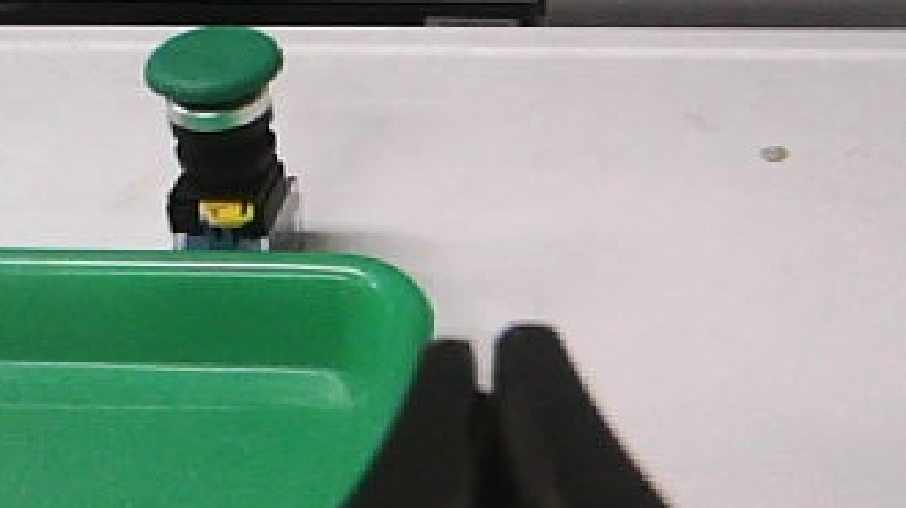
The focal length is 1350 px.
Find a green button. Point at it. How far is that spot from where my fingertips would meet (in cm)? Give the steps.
Where the fingertips would meet: at (512, 438), depth ≈ 11.7 cm
Green button: at (221, 64), depth ≈ 37.7 cm
Ahead = object depth - fingertip depth = 37.7 - 11.7 = 26.0 cm
Right of the fingertips ≈ -7.5 cm
Down from the fingertips ≈ -3.3 cm
Straight-line distance = sqrt(ahead^2 + right^2 + down^2) = sqrt(26.0^2 + (-7.5)^2 + (-3.3)^2) = 27.3 cm
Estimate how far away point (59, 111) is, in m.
0.511
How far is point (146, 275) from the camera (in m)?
0.377
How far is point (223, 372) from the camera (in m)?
0.378
